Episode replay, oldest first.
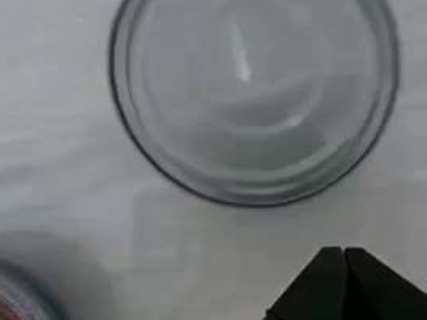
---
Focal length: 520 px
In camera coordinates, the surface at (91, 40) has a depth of one hundred ninety millimetres.
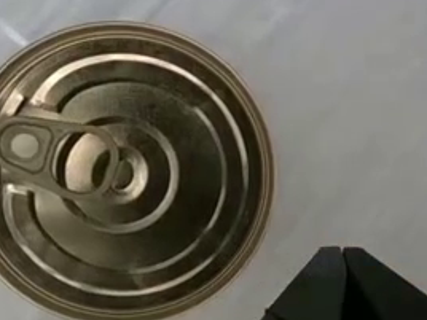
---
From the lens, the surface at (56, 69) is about one hundred forty-seven millimetres away.
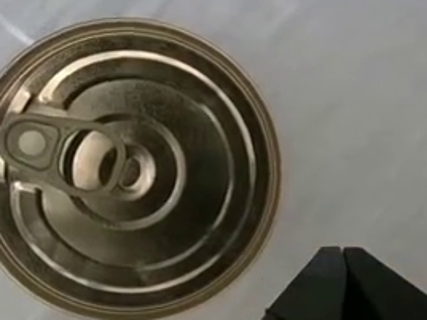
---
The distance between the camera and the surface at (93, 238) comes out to one hundred fifty-one millimetres.
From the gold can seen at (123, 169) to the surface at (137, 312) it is forty-two millimetres.
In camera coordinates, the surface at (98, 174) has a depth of one hundred fifty-two millimetres.
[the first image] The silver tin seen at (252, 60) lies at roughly one hundred eighty-one millimetres from the camera.
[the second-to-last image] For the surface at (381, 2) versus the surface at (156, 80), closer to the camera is the surface at (156, 80).
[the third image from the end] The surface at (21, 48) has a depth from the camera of one hundred ninety-two millimetres.
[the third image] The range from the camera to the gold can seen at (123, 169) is one hundred fifty-two millimetres.
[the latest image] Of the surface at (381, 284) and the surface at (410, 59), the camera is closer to the surface at (381, 284).
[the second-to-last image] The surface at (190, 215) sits one hundred fifty-five millimetres from the camera.
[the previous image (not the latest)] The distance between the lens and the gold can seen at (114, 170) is one hundred fifty-two millimetres.
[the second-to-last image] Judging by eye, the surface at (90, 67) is one hundred forty-eight millimetres from the camera.
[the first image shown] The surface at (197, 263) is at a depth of one hundred eighty-seven millimetres.
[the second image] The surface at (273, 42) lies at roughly one hundred ninety-eight millimetres from the camera.
